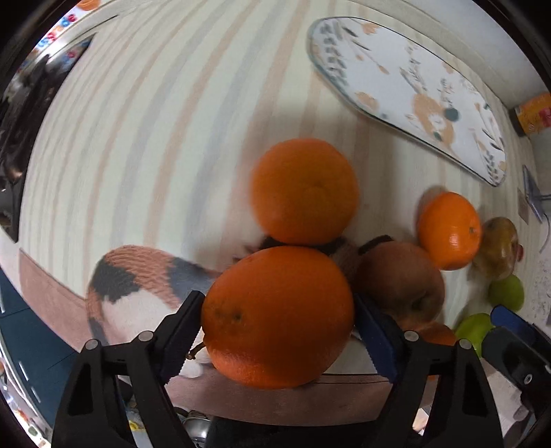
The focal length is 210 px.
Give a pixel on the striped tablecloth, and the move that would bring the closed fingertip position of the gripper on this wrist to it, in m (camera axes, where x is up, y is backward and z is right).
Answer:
(155, 138), offset (0.119, -0.019, -0.107)

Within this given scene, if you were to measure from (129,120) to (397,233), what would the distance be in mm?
272

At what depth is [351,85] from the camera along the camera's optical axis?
0.494ft

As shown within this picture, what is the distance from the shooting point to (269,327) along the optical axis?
0.243 ft

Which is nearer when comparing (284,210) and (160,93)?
(284,210)

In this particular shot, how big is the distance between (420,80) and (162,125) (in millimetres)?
280

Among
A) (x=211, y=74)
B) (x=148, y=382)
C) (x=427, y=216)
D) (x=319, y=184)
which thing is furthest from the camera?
(x=211, y=74)

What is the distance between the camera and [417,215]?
0.527 feet

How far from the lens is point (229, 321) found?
7.8 centimetres

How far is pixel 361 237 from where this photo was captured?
158mm

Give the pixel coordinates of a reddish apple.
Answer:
[399, 279]

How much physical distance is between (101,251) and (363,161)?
24.8 cm

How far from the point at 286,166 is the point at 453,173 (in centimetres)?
19.7

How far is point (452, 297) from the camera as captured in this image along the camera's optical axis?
163mm

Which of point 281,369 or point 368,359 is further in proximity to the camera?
point 368,359

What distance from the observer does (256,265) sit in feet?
0.295

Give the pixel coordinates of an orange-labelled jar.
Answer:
(534, 114)

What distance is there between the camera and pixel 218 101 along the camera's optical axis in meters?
0.153

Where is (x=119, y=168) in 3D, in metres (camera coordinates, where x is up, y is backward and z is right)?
(0.060, -0.148, -0.145)

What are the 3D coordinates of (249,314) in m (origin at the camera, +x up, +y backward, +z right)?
(-0.031, -0.077, -0.011)
